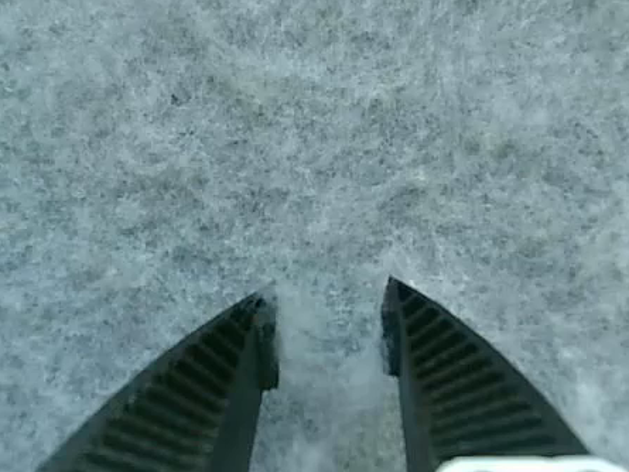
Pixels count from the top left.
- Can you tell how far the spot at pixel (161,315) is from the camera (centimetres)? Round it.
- ~13 centimetres.
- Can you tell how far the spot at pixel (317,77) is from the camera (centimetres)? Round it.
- ~13 centimetres.
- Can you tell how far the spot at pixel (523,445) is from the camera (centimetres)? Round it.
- ~9 centimetres.
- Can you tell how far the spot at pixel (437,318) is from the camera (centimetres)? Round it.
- ~12 centimetres.
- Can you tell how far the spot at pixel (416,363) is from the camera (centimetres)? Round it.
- ~11 centimetres.
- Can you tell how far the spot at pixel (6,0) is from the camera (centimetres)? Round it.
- ~14 centimetres.
